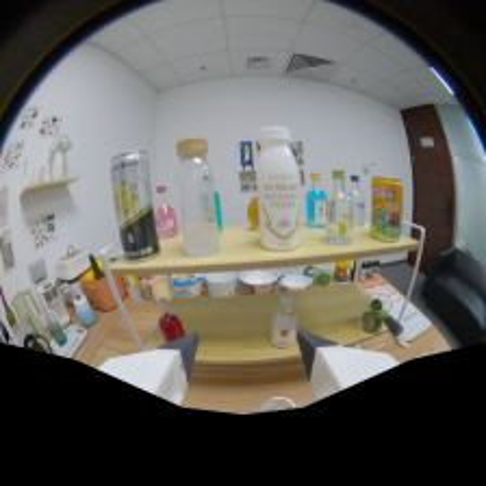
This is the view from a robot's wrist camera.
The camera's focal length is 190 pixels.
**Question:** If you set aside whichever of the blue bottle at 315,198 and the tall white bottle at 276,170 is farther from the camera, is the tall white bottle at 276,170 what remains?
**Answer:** Yes

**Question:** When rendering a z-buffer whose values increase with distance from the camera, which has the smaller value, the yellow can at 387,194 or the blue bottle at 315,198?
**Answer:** The yellow can

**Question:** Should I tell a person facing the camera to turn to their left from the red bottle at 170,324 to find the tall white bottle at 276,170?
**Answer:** Yes

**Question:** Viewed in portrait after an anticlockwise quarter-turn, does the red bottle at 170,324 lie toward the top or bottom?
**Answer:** Bottom

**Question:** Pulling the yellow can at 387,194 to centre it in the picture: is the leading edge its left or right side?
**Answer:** Left

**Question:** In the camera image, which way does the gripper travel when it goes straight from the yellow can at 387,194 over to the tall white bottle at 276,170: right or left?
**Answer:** Left

